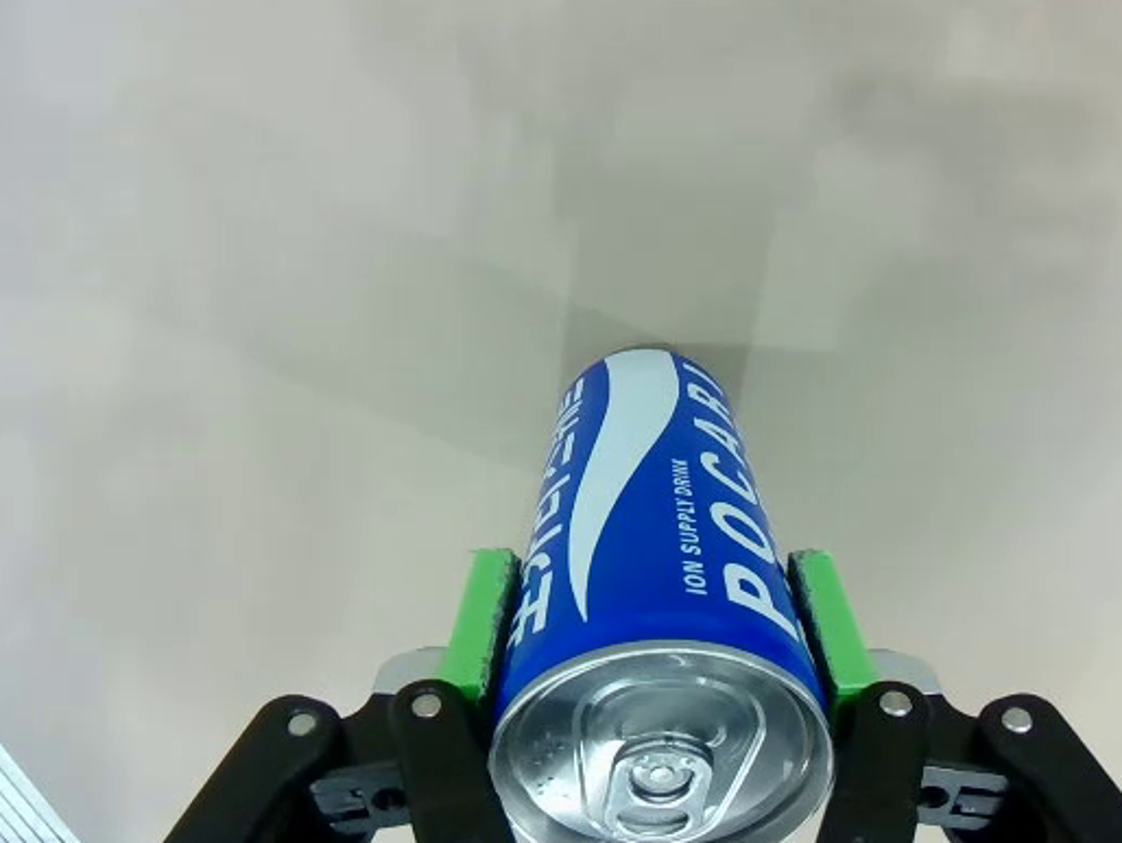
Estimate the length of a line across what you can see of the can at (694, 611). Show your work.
Real size ~ 4.2 cm
Opposite edges: (518, 611), (793, 611)
Size in pixels = 793 - 518 = 275 px
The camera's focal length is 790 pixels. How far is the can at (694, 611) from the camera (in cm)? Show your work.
Depth = focal length * real size / size in pixels = 790 * 4.2 / 275 = 12.1 cm
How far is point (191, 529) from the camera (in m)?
0.221
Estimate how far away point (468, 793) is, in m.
0.081
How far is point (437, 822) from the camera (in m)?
0.076
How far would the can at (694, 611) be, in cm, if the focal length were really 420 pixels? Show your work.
Depth = focal length * real size / size in pixels = 420 * 4.2 / 275 = 6.4 cm
